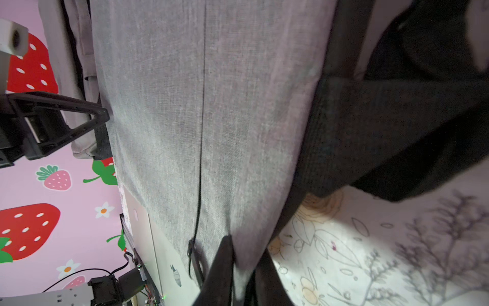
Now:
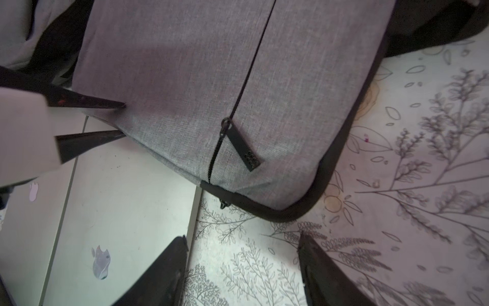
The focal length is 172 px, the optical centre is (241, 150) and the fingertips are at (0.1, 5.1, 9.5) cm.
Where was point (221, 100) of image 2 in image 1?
[189, 215]
